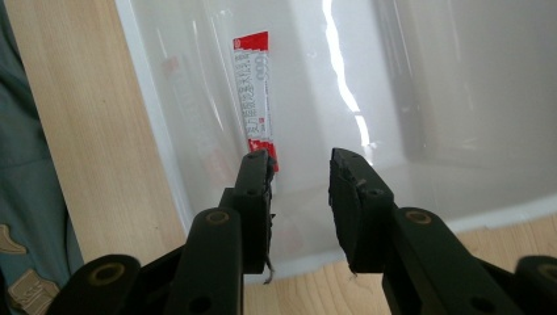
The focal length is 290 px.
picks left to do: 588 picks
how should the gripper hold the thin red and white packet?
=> gently, without tearing it
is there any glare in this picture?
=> yes, there are bright reflections on the shiny white plastic.
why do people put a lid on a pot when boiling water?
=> it traps heat so the water boils faster.
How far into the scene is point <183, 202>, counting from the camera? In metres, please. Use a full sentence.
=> The distance from the camera to point <183, 202> is 0.259 m.
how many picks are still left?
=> there are 588 picks left to do.
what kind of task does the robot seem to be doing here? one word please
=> picking
